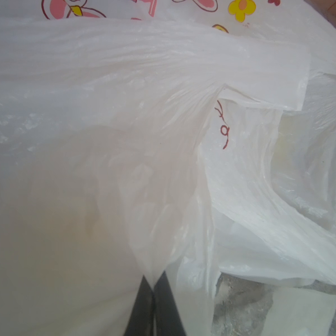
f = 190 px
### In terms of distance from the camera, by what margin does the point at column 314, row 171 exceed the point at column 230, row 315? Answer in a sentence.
Depth difference is 0.078 m.

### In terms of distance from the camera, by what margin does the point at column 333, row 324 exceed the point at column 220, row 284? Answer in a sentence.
Depth difference is 0.052 m.

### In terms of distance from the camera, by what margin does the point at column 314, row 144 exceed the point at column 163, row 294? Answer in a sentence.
Depth difference is 0.218 m.

